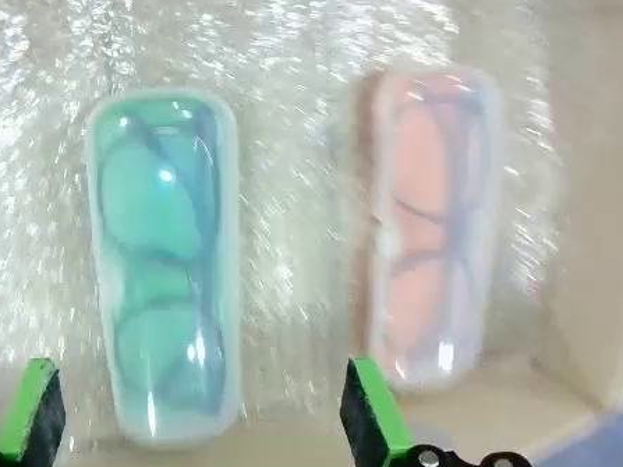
**Question:** What's the actual width across the mint-green case located at (165, 264) in mm?
**Answer:** Roughly 63 mm

**Question:** Compute the depth of the pink case located at (435, 222) in camera coordinates. [mm]
**Answer:** Roughly 218 mm

**Question:** distance camera the mint-green case located at (165, 264)
[mm]
**Answer:** Roughly 201 mm

